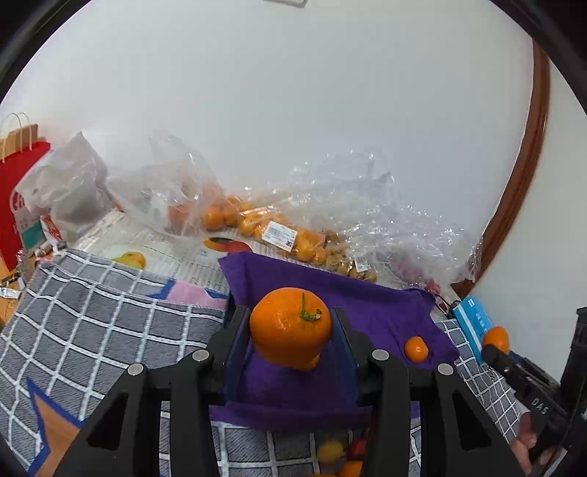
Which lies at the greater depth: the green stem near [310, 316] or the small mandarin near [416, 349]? The small mandarin.
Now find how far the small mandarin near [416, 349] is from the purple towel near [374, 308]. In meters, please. 0.103 meters.
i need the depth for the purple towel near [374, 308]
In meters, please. 0.346 meters.
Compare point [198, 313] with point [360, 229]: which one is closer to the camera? Point [198, 313].
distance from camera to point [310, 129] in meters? 0.385 meters.
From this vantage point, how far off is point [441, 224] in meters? 0.310 meters.
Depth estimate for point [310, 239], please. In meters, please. 0.401 meters.
